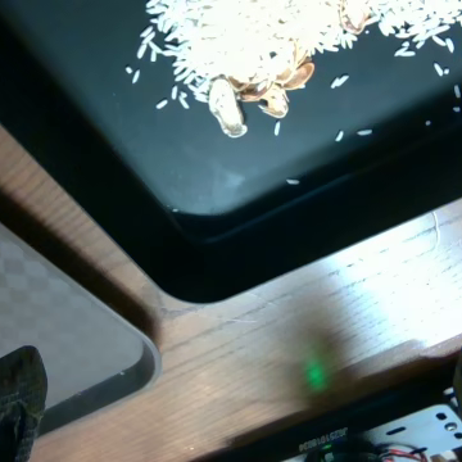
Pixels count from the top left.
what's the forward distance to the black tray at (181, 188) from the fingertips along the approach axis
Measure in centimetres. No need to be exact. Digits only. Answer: 14
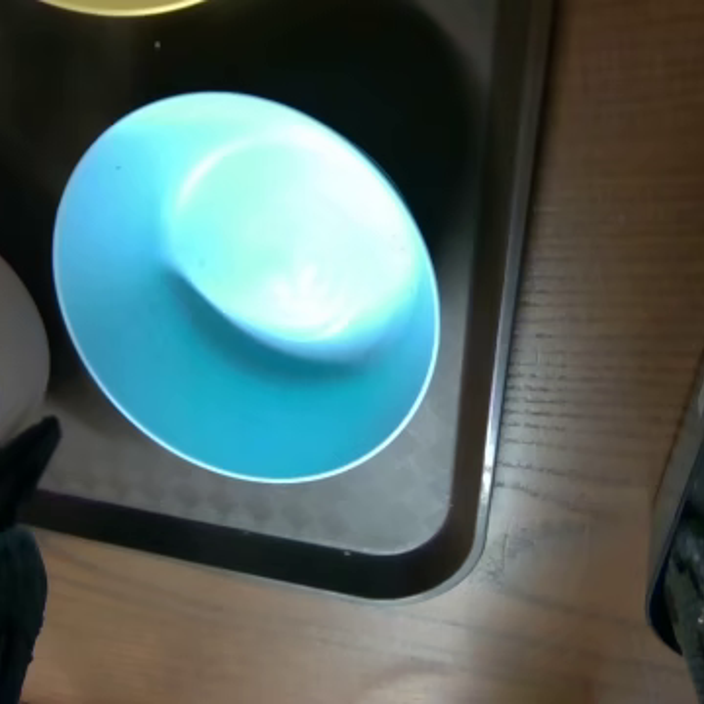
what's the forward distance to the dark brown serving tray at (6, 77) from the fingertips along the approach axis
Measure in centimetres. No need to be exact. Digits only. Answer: 17
